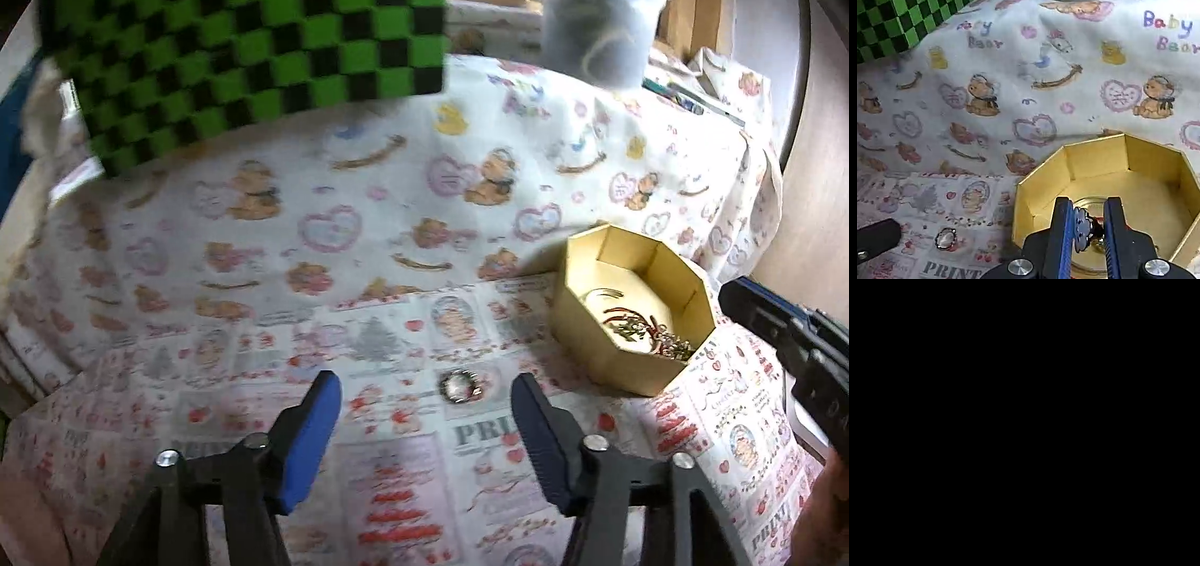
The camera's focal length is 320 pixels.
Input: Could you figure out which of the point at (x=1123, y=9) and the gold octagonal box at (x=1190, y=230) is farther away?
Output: The point at (x=1123, y=9).
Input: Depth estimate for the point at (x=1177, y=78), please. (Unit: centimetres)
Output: About 18.5 centimetres.
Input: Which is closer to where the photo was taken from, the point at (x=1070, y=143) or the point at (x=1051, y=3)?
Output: The point at (x=1051, y=3).
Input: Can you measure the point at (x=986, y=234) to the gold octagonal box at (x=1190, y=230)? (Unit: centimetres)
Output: About 15.3 centimetres.
